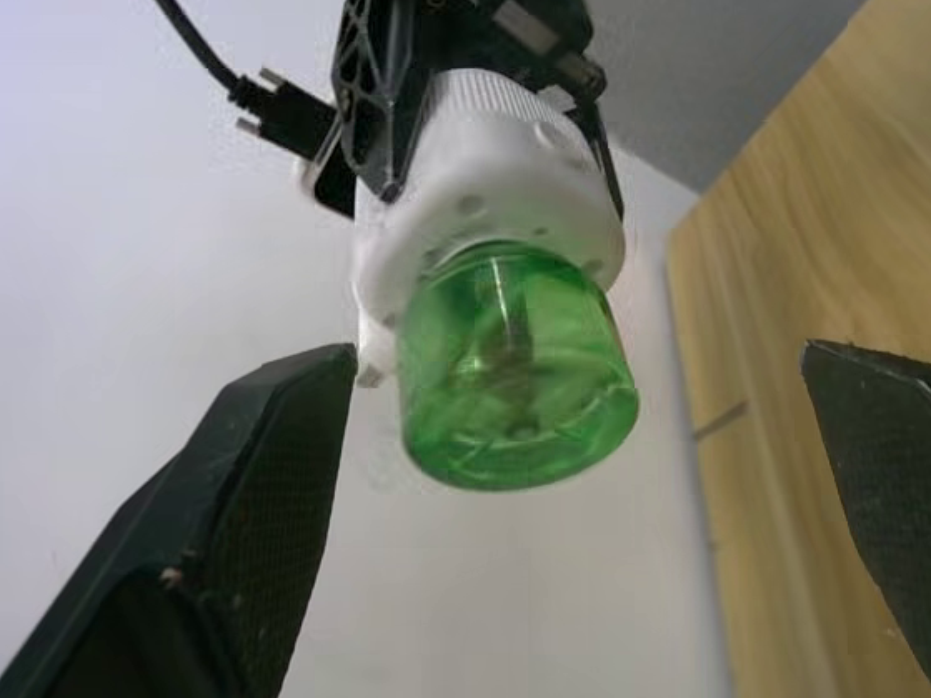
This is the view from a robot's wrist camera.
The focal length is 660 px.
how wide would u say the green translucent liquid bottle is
42 mm wide.
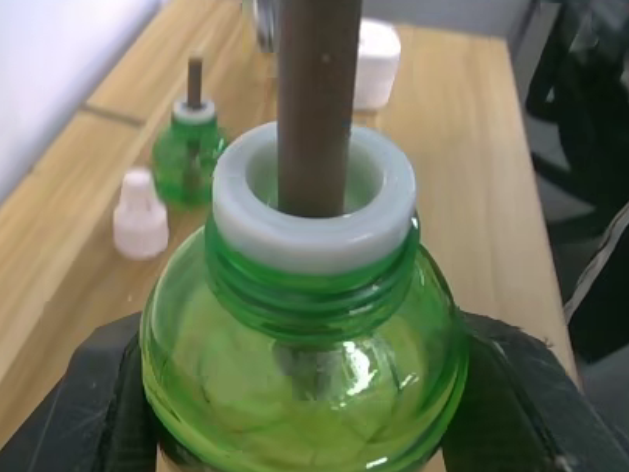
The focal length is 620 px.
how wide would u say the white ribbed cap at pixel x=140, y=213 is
24 mm wide.
